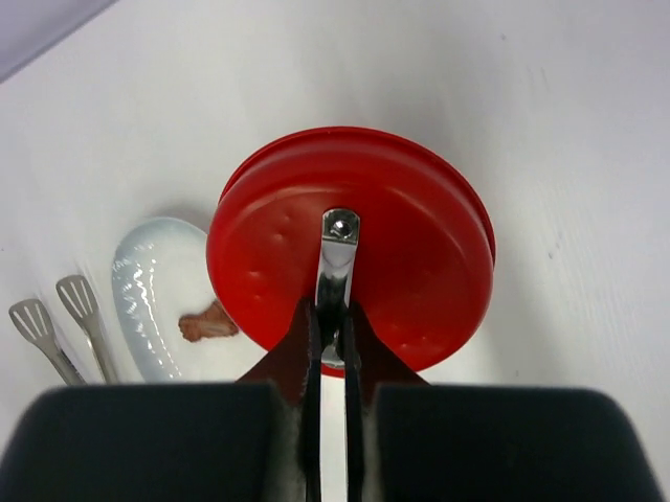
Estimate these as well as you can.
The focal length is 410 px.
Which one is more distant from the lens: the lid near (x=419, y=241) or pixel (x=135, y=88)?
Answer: pixel (x=135, y=88)
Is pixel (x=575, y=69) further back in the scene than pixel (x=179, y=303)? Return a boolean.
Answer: False
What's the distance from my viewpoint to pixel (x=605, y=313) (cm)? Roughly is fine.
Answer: 37
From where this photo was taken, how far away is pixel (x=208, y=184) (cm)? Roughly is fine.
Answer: 45
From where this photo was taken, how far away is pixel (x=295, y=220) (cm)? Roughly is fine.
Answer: 13
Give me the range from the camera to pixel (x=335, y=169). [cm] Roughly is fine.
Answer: 12
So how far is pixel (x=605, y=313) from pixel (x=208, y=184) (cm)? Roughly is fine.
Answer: 42
